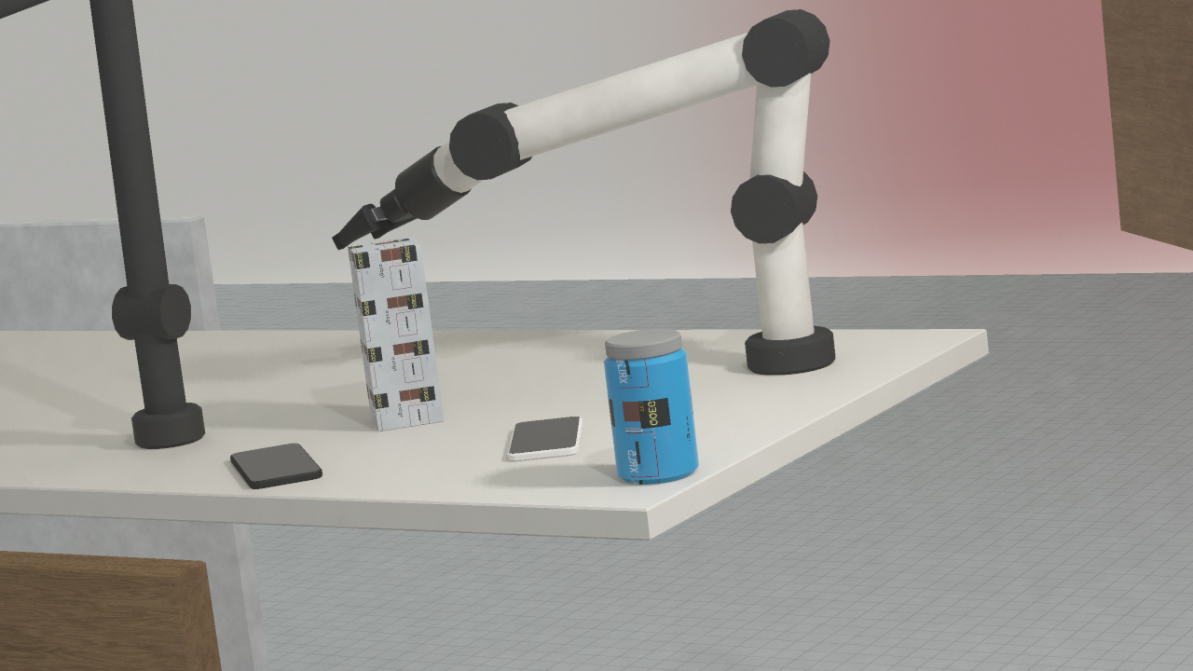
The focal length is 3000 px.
What is the distance between the phone near (545, 439) and the jar near (651, 406), measured point to point? Tell me briefly.
Around 0.8 feet.
i need the depth for the phone near (545, 439)
Tell me briefly.
Somewhere near 9.9 feet.
Find the distance between the jar near (651, 406) and the camera. Tell me briefly.
Roughly 9.1 feet.
